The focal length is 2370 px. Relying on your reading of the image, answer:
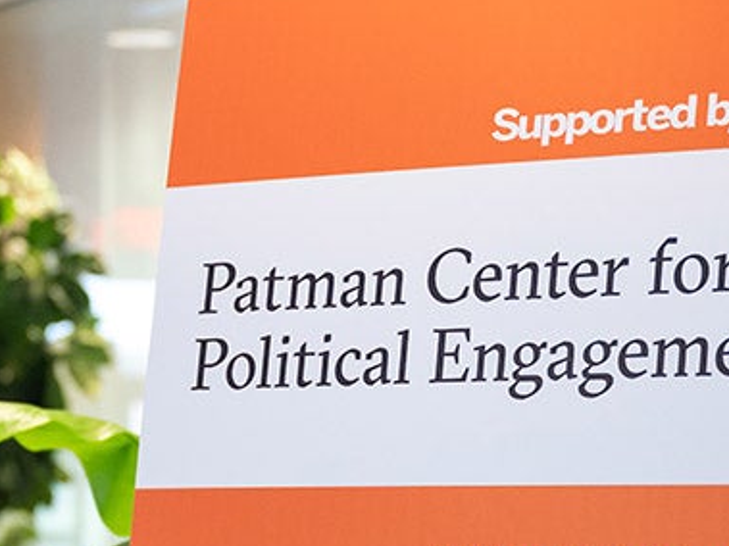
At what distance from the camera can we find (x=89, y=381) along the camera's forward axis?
23.7ft

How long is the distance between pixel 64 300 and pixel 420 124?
504cm

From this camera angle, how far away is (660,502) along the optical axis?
2035mm

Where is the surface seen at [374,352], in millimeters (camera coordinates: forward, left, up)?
(2184, -9, -73)

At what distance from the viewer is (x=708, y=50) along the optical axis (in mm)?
2134

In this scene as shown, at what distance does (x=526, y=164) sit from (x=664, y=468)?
12.4 inches

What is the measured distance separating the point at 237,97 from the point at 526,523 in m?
0.53

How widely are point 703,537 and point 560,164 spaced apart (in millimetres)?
368

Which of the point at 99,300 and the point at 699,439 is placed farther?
the point at 99,300

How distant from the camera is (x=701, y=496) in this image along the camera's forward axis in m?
2.02

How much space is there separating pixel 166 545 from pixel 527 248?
439mm

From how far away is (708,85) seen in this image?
2.13 m

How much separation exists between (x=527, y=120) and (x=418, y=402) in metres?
0.28

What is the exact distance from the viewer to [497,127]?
220 cm

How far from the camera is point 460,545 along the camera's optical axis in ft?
6.88

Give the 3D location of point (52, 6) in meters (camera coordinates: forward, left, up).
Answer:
(8.43, 1.10, 0.94)

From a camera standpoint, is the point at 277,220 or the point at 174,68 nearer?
the point at 277,220

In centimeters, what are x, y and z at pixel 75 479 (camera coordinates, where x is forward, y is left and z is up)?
(800, 98, -70)

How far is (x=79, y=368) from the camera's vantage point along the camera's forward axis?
7194 mm

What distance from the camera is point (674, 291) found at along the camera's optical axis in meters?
2.09

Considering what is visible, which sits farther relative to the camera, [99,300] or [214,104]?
[99,300]
